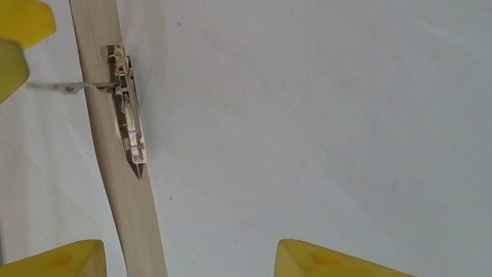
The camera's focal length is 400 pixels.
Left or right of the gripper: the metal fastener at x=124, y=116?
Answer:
left
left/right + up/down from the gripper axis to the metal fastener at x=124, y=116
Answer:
left: 0.047 m, down: 0.058 m
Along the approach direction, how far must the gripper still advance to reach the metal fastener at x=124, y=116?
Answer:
about 0.186 m
